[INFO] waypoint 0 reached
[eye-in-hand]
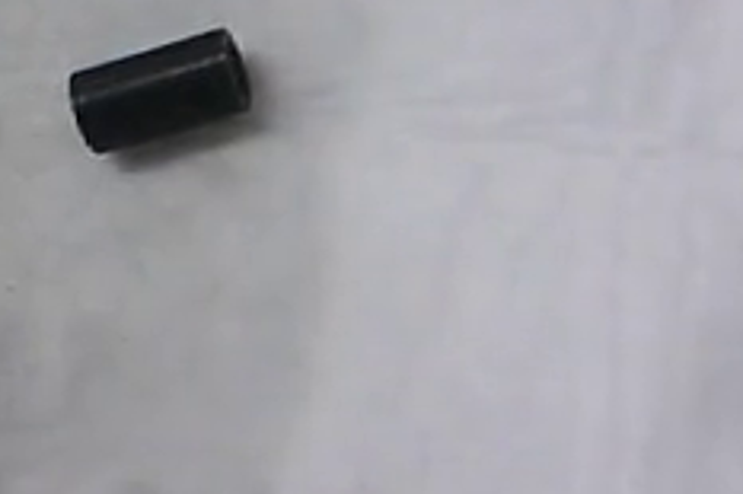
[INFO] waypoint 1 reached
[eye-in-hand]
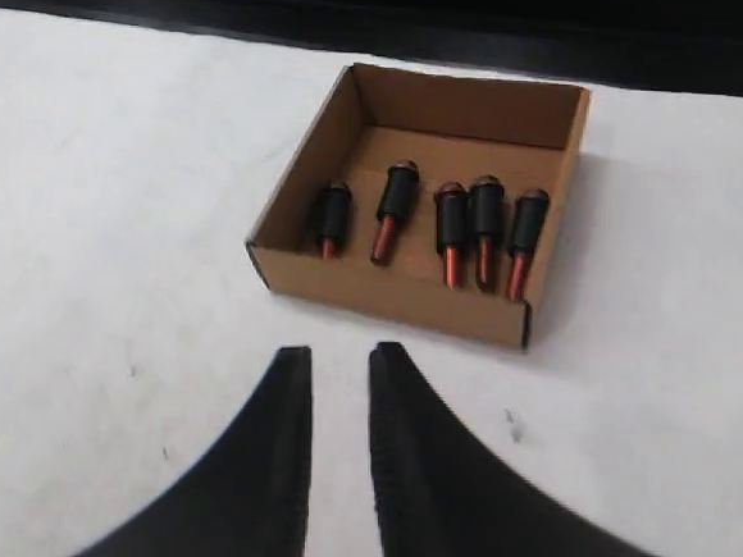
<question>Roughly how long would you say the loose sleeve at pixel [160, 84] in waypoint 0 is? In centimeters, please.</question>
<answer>3.6</answer>
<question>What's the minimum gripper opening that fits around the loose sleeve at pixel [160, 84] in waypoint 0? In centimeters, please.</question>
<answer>1.9</answer>
